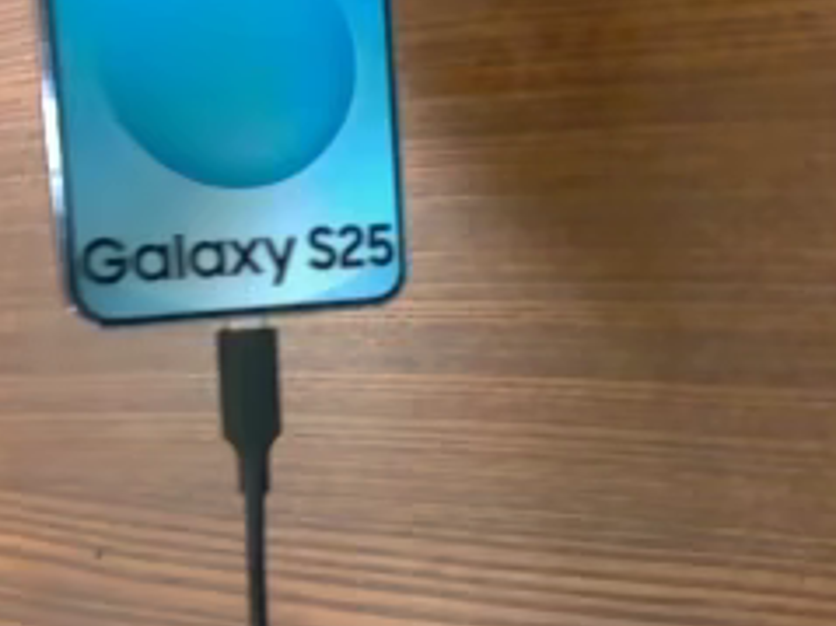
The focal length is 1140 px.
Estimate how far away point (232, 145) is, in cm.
21.5
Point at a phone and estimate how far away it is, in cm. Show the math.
Pixel: (215, 12)
Edge pixels: (45, 31), (387, 10)
Apparent span = √((387 − 45)² + (31 − 10)²) = 343 px
Real span ≈ 6.4 cm
Depth = focal length × real span ÷ apparent span = 1140 × 6.4 ÷ 343 = 21.3 cm
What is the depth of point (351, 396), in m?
0.326
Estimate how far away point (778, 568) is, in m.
0.280
